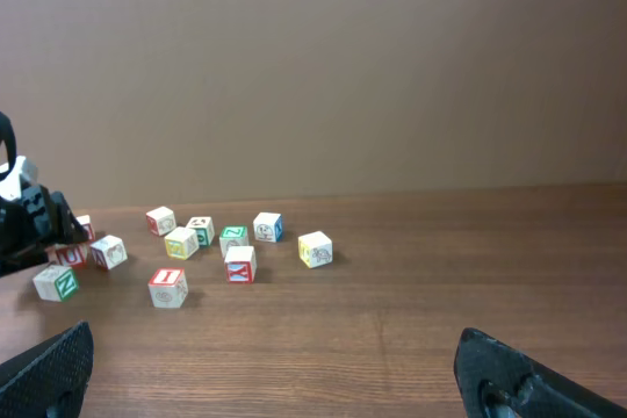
### Question for the scene: gripper goes 200 mm ahead in its facing direction — is the top cube at (268, 221) still beyond it? Return a boolean.
true

### To get my fingers lined up with the top cube at (268, 221), which way and how far do I move sideways in millimetres? A rough figure will do.
9 mm left

